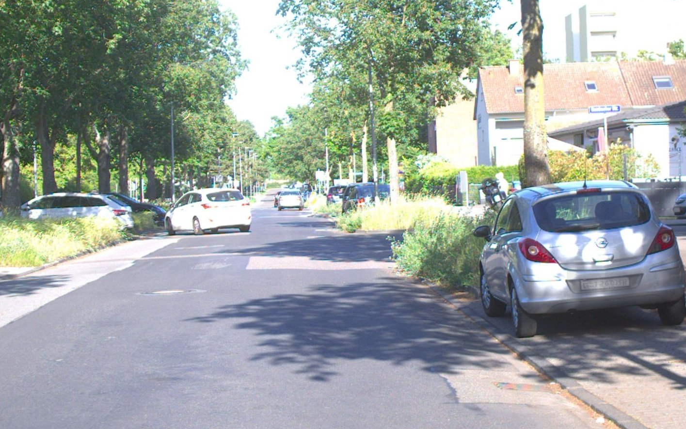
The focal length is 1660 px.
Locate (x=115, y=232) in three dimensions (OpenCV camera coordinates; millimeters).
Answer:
(-6121, 497, 44658)

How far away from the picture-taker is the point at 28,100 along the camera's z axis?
48381mm

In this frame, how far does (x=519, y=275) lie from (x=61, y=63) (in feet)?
106

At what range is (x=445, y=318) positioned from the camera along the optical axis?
753 inches

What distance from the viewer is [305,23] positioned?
50099 millimetres

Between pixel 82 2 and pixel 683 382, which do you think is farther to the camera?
pixel 82 2

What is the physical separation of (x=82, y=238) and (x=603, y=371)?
26674mm

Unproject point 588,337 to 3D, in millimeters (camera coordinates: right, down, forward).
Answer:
(2419, 1201, 16388)

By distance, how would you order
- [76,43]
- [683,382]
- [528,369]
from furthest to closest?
[76,43] → [528,369] → [683,382]

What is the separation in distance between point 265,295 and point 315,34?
104 ft

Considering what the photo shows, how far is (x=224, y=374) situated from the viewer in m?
13.3

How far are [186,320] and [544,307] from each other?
440 centimetres

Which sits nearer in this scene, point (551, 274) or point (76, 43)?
point (551, 274)

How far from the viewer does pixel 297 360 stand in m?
14.1

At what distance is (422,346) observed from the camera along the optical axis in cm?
1585

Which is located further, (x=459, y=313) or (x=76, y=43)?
(x=76, y=43)

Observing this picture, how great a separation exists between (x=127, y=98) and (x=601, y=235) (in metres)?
45.7

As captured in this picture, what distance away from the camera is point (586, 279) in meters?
15.9

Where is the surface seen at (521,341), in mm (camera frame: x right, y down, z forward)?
(1759, 1239, 16351)

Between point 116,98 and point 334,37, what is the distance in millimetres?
10555

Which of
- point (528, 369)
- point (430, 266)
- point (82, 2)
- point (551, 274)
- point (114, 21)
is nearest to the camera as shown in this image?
point (528, 369)

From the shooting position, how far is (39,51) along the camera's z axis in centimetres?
4243

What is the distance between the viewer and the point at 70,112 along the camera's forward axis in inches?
2099
